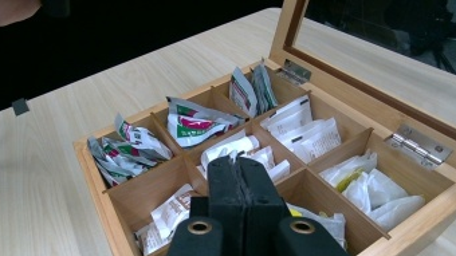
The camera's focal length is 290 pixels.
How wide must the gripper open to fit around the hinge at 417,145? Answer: About 1.7 cm, judging by the image.
